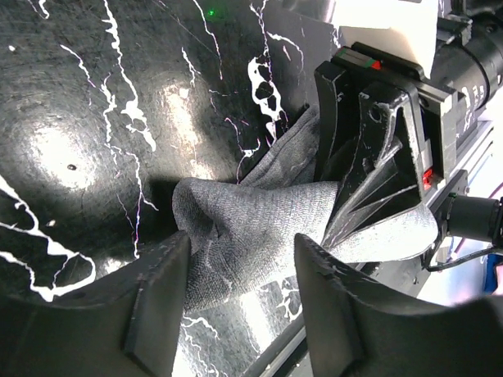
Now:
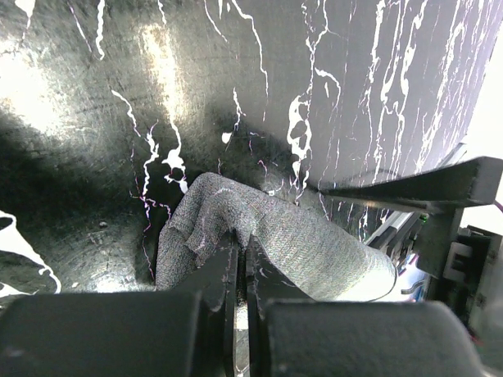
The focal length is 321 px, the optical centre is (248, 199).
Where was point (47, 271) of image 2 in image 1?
[23, 206]
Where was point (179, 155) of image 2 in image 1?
[138, 107]
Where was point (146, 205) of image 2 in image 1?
[112, 152]
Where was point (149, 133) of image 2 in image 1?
[103, 84]
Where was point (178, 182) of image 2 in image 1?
[142, 132]
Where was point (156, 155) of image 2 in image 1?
[114, 105]
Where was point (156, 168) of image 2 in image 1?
[116, 117]
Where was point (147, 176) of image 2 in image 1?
[108, 124]
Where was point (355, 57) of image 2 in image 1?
[311, 23]
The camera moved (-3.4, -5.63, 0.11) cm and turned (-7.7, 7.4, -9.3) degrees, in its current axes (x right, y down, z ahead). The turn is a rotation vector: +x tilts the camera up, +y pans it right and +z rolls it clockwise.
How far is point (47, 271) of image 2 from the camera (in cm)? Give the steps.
Same point in image 1: (23, 206)
Lens distortion: small
Without the rotation = (23, 206) rotated by (7.7, -7.4, 9.3) degrees = (-44, 116)
Parallax in y = 116 - 271 = -155 px
Pixels from centre = 116 - 199 = -83 px
Depth = (focal length * move down - pixels from centre * move ahead) / parallax = (321 * (-5.63) - (-83) * 0.11) / (-155) = (-1807.23 - (-9.13)) / (-155) = -1798.1 / (-155) = 11.6 cm
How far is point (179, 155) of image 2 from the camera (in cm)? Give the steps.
Same point in image 1: (138, 107)
Lens distortion: small
Without the rotation = (138, 107) rotated by (7.7, -7.4, 9.3) degrees = (104, 29)
Parallax in y = 29 - 155 = -126 px
Pixels from centre = 29 - 199 = -170 px
Depth = (focal length * move down - pixels from centre * move ahead) / parallax = (321 * (-5.63) - (-170) * 0.11) / (-126) = (-1807.23 - (-18.7)) / (-126) = -1788.53 / (-126) = 14.2 cm
